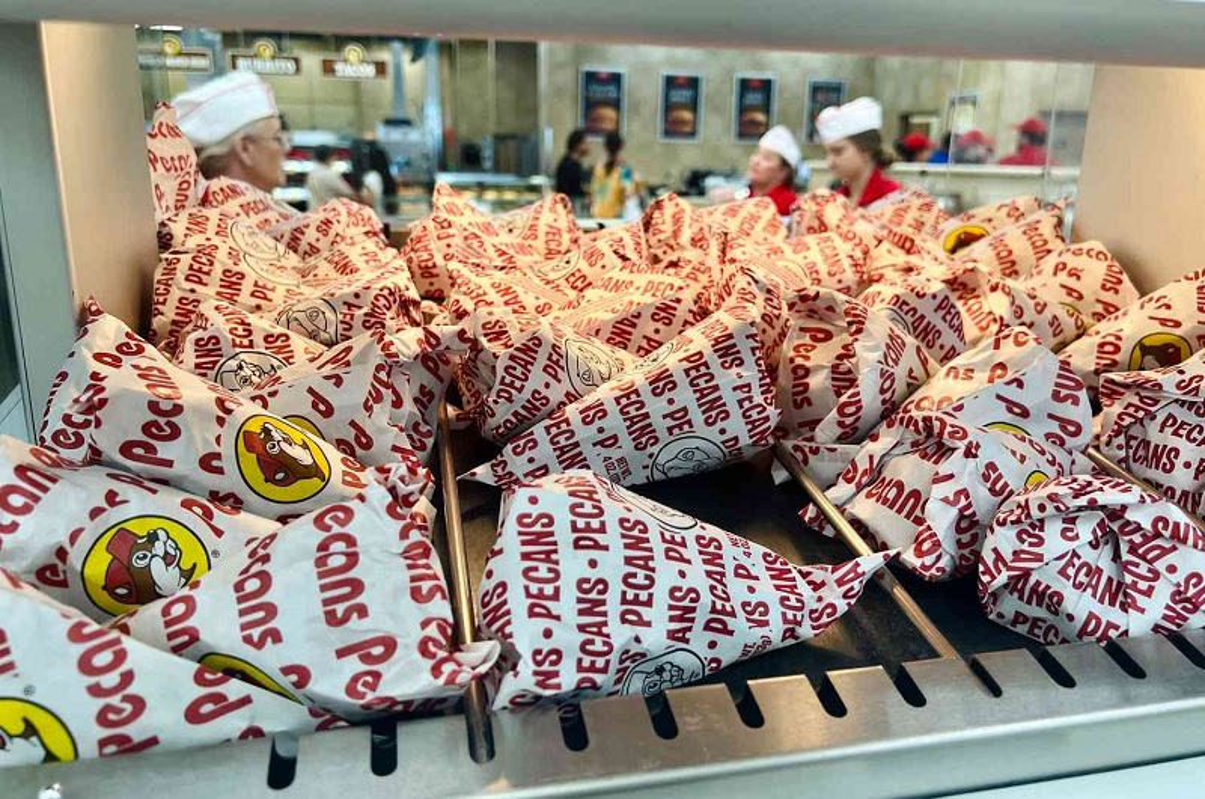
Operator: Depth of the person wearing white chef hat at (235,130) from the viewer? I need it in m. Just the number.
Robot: 3.08
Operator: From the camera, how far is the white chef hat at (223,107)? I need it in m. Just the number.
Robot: 3.06
